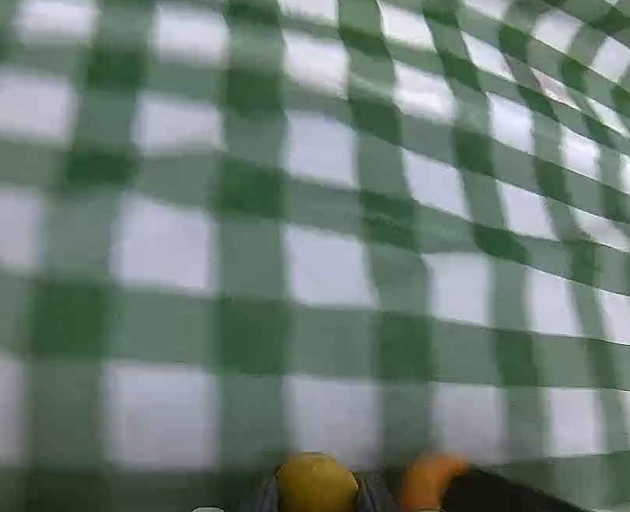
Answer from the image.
**Question:** Give a pixel on the green checked tablecloth, and its distance along the optical axis in inches.
**Answer:** column 151, row 217, 7.8 inches

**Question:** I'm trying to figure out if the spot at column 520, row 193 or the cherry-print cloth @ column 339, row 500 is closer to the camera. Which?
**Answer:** This photo doesn't show any cherry-print cloth.

**Question:** Give a pixel on the small round yellow fruit, and its distance along the optical axis in inches.
**Answer:** column 315, row 489, 5.4 inches

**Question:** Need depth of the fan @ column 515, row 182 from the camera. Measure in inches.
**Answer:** This image doesn't seem to have a fan in it.

